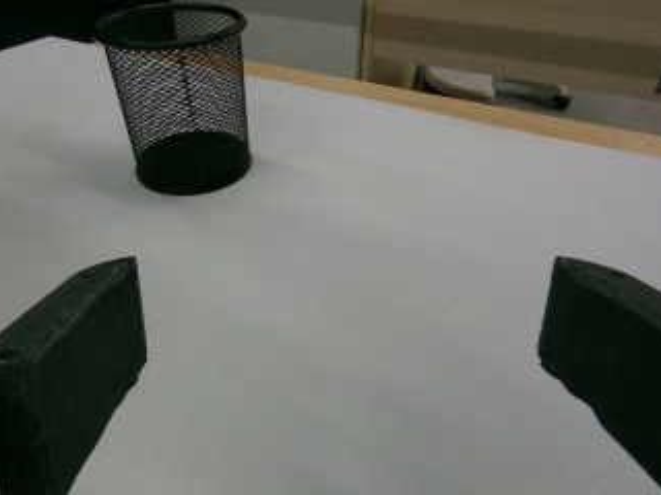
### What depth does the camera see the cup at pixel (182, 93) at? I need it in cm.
25.2 cm

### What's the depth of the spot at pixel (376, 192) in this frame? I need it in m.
0.301 m

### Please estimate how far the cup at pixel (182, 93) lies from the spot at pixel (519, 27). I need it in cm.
126.7 cm

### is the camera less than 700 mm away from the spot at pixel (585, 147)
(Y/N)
Y

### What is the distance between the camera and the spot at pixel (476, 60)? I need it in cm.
135.0 cm

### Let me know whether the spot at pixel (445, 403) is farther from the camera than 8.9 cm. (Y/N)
Y

